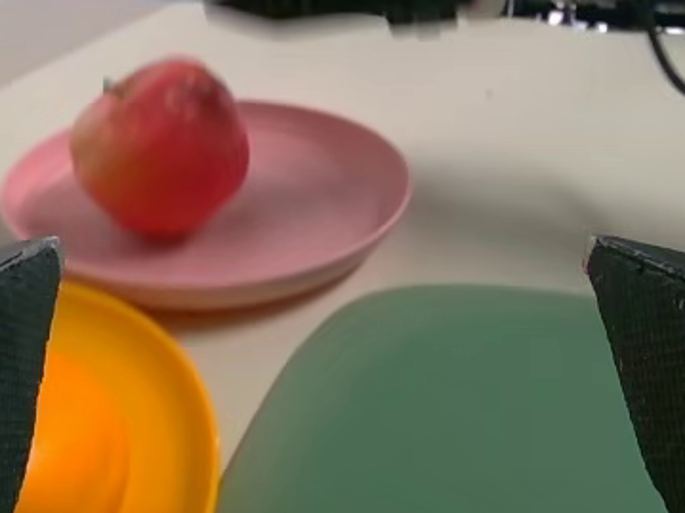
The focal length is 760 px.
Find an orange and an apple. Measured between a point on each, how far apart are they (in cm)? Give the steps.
Orange: at (69, 498), depth ≈ 18.3 cm
Apple: at (161, 147), depth ≈ 30.1 cm
Difference in the image plane ≈ 9.4 cm
Depth difference = 30.1 - 18.3 = 11.8 cm
Distance = √(difference in the image plane² + depth difference²) = √(9.4² + 11.8²) = 15.1 cm
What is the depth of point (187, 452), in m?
0.219
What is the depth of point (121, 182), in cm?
30.9
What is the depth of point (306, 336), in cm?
28.8
